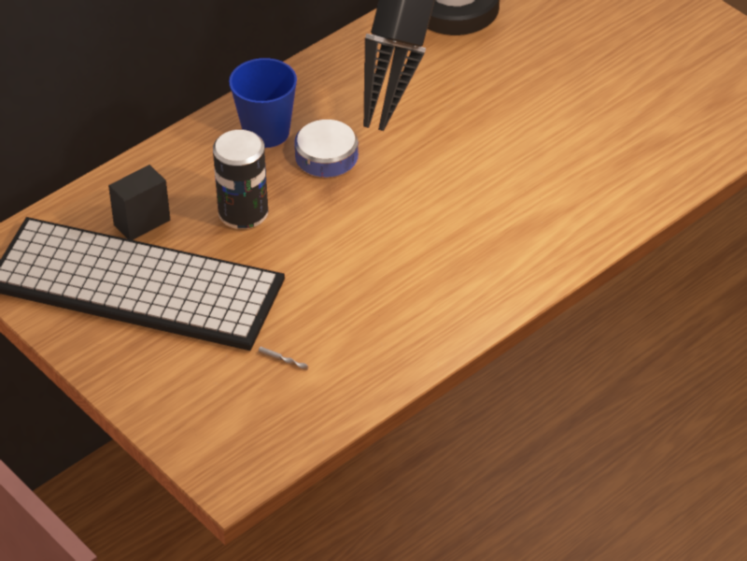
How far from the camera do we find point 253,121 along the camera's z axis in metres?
2.95

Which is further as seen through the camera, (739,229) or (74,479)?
(739,229)

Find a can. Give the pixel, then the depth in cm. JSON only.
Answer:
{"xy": [240, 179], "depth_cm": 281.5}

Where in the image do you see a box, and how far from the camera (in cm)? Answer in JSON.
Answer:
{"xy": [139, 202], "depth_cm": 283.8}

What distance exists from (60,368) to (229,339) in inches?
8.29

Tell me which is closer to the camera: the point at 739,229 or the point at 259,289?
the point at 259,289

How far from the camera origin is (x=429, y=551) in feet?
12.04

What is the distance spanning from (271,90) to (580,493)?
1086mm

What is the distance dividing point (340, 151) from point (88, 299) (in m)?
0.40

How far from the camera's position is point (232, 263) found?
282.3 cm

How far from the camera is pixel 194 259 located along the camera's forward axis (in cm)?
282.4

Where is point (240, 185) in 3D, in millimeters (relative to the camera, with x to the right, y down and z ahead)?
(-170, -121, 2823)

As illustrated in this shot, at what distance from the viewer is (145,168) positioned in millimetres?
2860

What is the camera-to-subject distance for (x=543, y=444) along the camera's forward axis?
150.63 inches

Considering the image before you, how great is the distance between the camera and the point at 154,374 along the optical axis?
2.71 meters

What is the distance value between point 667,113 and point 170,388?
2.681 feet

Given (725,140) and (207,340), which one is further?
(725,140)

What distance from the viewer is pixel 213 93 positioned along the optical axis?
11.532 feet

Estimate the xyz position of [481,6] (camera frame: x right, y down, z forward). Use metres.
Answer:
(0.154, -0.390, 3.144)
